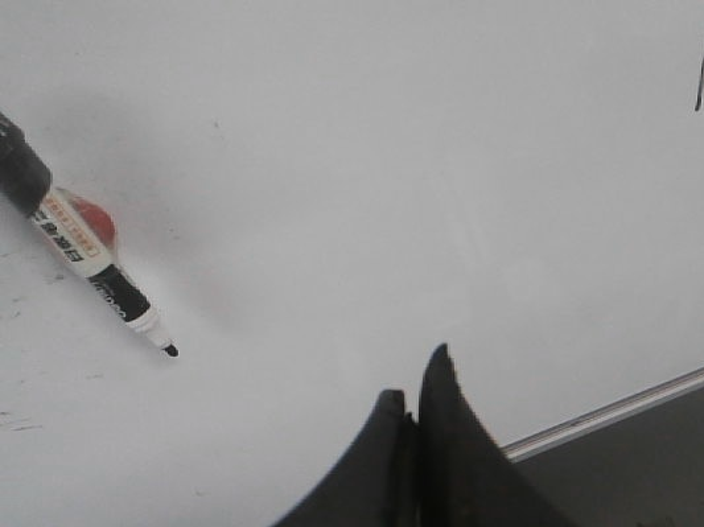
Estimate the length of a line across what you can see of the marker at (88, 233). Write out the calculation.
Real size ~ 2.9 cm
Edges: (61, 258), (108, 216)
Size in the image = sqrt((108 - 61)**2 + (258 - 216)**2) = 63 px
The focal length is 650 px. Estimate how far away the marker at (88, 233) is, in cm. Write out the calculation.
Distance from the camera = focal length * real size / size in the image = 650 * 2.9 / 63 = 29.9 cm
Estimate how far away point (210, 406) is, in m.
0.363
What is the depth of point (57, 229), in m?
0.275
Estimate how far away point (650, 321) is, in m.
0.441
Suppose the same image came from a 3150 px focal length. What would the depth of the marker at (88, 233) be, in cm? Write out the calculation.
Distance from the camera = focal length * real size / size in the image = 3150 * 2.9 / 63 = 145.0 cm
